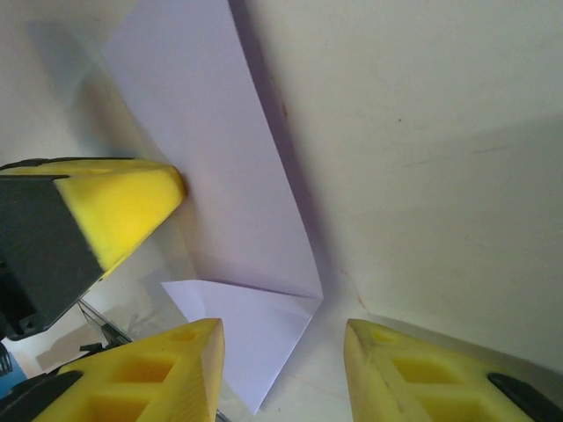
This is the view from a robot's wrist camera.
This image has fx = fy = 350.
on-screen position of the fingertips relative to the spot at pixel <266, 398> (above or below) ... above
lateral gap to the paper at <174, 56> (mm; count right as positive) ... -37
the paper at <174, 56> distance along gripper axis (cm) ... 5.6
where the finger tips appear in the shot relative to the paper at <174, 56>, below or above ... below
